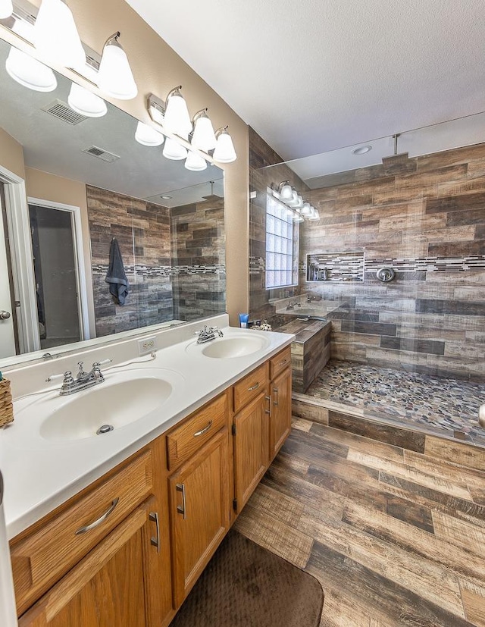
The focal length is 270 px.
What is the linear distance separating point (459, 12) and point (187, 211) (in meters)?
1.78

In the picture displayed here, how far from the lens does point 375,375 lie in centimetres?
293

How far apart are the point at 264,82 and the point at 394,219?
79.2 inches

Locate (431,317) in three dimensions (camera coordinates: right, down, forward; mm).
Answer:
(2088, 42, 2928)

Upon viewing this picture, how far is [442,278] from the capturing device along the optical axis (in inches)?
112

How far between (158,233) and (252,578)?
1710mm

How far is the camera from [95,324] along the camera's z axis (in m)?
1.23

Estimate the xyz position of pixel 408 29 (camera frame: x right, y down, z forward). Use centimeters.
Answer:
(92, -159, 148)

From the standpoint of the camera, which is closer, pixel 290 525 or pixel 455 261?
pixel 290 525

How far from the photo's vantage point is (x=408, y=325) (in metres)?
3.04

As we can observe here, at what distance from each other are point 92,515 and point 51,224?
1.00 m

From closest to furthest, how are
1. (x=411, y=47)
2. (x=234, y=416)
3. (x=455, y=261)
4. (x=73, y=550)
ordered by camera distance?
1. (x=73, y=550)
2. (x=234, y=416)
3. (x=411, y=47)
4. (x=455, y=261)

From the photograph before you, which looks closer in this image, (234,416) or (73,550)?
(73,550)

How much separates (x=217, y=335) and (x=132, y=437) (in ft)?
3.71

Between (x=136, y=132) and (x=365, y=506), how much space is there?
2339 millimetres

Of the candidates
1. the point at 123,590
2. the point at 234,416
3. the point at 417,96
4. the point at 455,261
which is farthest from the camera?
the point at 455,261

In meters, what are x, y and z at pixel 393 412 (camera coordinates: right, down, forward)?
(1.23, 0.81, 2.16)

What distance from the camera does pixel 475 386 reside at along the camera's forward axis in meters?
2.65

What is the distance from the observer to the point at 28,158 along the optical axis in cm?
98

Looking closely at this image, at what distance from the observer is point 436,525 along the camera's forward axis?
1.35 meters

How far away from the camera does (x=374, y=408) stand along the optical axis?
7.30ft

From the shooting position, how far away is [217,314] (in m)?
2.03

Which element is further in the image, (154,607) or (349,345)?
(349,345)
